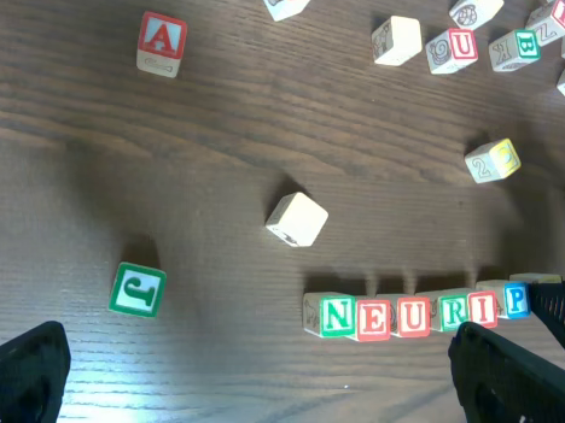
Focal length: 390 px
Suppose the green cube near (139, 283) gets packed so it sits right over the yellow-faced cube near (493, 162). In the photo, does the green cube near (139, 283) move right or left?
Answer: Right.
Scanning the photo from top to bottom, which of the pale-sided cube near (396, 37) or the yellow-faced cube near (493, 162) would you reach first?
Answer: The pale-sided cube.
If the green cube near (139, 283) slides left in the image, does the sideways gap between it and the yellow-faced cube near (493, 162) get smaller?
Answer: No.
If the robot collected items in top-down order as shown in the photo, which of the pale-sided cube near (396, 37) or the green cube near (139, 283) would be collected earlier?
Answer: The pale-sided cube.
